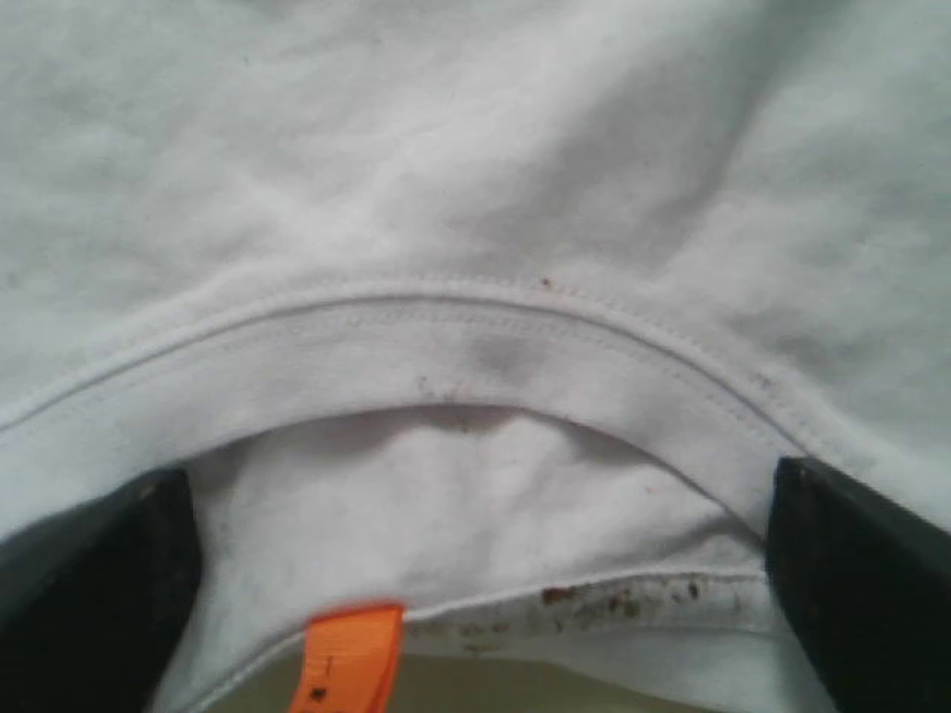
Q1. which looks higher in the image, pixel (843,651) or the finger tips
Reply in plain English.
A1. The finger tips are higher in the image.

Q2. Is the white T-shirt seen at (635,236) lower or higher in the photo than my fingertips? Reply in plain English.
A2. In the photo, the white T-shirt seen at (635,236) appears higher than the fingertips.

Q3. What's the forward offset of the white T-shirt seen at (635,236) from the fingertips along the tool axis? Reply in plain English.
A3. The along-axis distance from the fingertips to the white T-shirt seen at (635,236) works out to 2.3 centimeters.

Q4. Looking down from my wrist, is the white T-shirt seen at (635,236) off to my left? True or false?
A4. false

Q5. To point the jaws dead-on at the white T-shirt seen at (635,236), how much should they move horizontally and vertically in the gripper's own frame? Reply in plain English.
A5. The sideways and vertical offset from the gripper's axis to the white T-shirt seen at (635,236) is 2.6 centimeters right and 4.2 centimeters up.

